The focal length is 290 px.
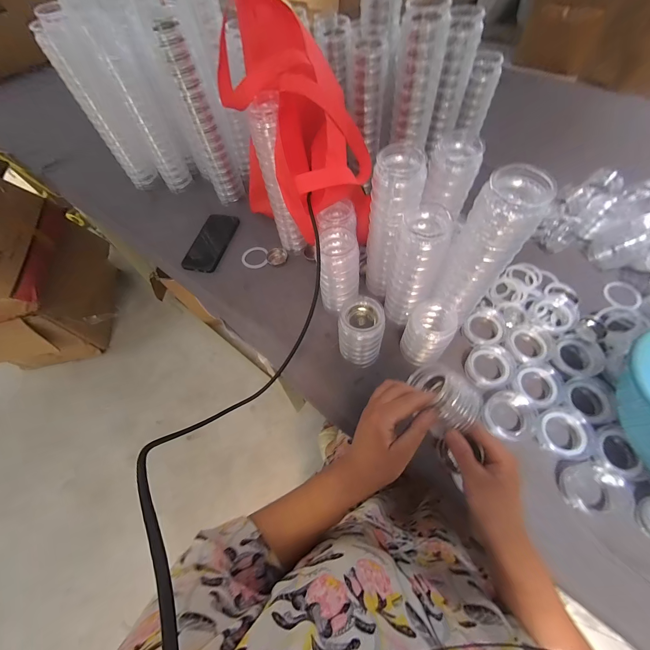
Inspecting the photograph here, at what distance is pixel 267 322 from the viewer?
0.56m

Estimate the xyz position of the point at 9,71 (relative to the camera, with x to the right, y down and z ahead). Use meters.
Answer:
(-1.265, -1.015, 1.170)

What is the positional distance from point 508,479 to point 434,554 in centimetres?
13.4

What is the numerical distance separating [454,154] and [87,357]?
157.8 centimetres

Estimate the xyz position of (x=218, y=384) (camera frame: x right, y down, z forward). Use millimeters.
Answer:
(-455, 254, 1245)

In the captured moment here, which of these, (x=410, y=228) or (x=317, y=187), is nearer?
(x=410, y=228)

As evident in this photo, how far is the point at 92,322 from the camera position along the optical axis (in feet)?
3.87

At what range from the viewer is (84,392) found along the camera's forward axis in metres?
1.23

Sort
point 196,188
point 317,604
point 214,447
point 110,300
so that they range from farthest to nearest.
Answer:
point 110,300, point 214,447, point 196,188, point 317,604

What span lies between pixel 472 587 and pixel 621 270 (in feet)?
1.98

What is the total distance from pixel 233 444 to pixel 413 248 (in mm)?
1033

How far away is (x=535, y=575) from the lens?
0.27 metres

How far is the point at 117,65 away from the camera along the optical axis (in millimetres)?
556

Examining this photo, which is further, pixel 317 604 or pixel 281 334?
pixel 281 334

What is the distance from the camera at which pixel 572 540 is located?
14.82 inches

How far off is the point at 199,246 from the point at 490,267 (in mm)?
949

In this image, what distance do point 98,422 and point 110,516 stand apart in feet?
1.13

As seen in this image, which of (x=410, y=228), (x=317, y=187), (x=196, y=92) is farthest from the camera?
(x=196, y=92)

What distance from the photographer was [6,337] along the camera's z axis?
106.4cm

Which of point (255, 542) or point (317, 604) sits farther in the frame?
point (255, 542)

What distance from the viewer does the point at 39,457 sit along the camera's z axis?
4.053 ft

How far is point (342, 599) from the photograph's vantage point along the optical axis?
21.4 centimetres

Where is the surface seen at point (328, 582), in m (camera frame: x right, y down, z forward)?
(0.003, 0.200, 0.226)
